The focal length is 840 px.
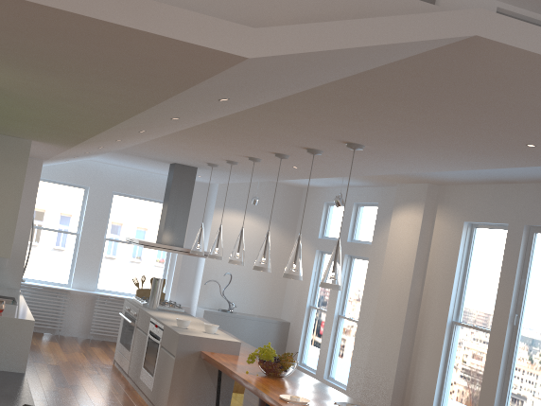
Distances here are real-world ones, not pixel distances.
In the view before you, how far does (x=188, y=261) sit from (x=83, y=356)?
8.24ft

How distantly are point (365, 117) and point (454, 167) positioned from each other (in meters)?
1.60

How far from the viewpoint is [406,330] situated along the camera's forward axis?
881cm

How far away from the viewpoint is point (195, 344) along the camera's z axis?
300 inches

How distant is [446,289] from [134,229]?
5583 millimetres

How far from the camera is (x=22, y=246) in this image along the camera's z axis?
9.30 metres

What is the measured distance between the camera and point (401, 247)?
361 inches

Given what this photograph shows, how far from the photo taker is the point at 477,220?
319 inches

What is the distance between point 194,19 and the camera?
94.9 inches

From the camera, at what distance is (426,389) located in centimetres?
839

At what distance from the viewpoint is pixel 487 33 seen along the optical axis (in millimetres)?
2732

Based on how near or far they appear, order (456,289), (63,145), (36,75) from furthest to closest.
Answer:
(456,289) → (63,145) → (36,75)

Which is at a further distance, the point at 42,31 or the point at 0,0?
the point at 42,31

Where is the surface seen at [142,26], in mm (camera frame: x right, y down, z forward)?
(-357, -492, 2361)

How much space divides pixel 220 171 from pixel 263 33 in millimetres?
7466

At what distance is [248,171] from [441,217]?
215 cm

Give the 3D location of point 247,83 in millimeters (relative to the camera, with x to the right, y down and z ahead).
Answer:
(-90, -466, 3302)

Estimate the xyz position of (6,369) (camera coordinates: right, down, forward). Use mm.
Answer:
(-2162, 1363, 6864)

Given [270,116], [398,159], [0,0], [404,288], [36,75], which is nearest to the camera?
[0,0]

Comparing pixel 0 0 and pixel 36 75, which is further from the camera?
pixel 36 75

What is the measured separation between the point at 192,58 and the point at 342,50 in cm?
47

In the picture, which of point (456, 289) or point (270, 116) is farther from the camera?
point (456, 289)

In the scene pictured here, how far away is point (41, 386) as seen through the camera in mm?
8272
